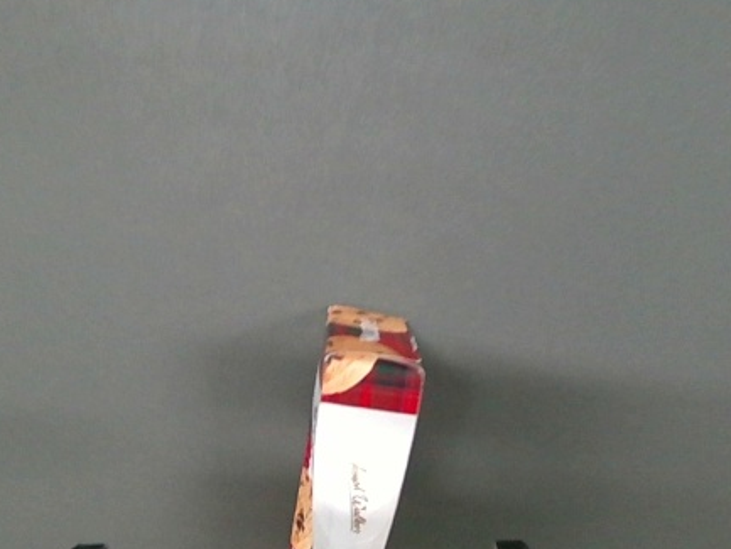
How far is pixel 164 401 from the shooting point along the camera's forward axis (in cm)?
34.1

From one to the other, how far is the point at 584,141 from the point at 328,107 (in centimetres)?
12.3

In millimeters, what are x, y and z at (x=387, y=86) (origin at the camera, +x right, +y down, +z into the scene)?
(10, -88, 318)

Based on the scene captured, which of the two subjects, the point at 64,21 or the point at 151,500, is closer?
the point at 64,21

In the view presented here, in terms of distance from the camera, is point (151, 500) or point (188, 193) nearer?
point (188, 193)

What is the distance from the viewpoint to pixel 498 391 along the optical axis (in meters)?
0.338

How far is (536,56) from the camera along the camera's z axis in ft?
1.036

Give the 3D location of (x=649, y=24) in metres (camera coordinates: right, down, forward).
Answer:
(0.129, -0.113, 0.314)

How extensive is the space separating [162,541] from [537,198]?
10.76 inches

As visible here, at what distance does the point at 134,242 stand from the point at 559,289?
21.5 centimetres

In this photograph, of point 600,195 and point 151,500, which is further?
point 151,500

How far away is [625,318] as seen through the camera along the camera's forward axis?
0.332m

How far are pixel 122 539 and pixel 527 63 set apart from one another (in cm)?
32.8

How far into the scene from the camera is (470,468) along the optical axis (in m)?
0.344

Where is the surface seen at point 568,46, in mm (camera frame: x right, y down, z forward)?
(93, -104, 315)

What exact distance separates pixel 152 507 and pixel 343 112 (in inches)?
9.24

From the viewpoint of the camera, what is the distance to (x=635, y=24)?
0.314 m

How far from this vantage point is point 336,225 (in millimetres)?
328

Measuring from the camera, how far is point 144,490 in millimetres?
349

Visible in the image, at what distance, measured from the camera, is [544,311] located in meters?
0.332

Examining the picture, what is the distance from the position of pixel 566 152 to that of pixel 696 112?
62 millimetres
